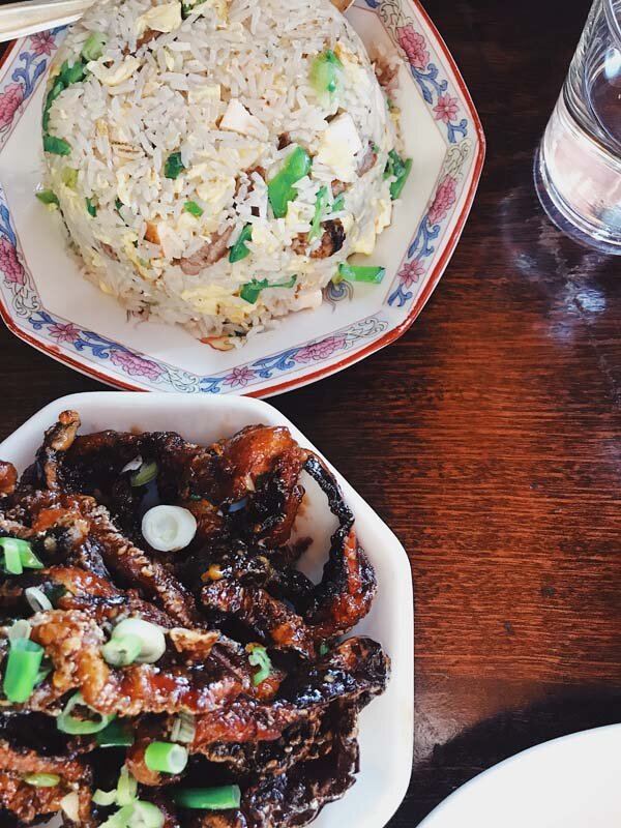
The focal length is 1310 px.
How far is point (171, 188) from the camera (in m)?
0.59
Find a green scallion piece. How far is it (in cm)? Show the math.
Pixel: (288, 180)
Edges: (274, 214), (303, 149)
Apparent size = sqrt((303 - 274)^2 + (214 - 149)^2) = 71 px
True size: about 3.2 cm
Distance from the camera = focal length * true size / apparent size = 1310 * 3.2 / 71 = 59.0 cm
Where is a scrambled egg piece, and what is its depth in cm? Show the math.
Pixel: (341, 147)
Edges: (341, 180), (342, 113)
Apparent size = sqrt((342 - 341)^2 + (180 - 113)^2) = 67 px
True size: about 3.0 cm
Distance from the camera = focal length * true size / apparent size = 1310 * 3.0 / 67 = 58.7 cm
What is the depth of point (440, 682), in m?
0.61
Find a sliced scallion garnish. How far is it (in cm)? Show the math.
Pixel: (209, 798)
Edges: (173, 799), (240, 796)
Apparent size = sqrt((240 - 173)^2 + (799 - 796)^2) = 67 px
True size: about 2.5 cm
Distance from the camera = focal length * true size / apparent size = 1310 * 2.5 / 67 = 48.9 cm
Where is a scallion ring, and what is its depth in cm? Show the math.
Pixel: (81, 722)
Edges: (58, 716), (109, 723)
Apparent size = sqrt((109 - 58)^2 + (723 - 716)^2) = 51 px
True size: about 1.8 cm
Distance from the camera = focal length * true size / apparent size = 1310 * 1.8 / 51 = 46.2 cm
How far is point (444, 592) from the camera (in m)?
0.62
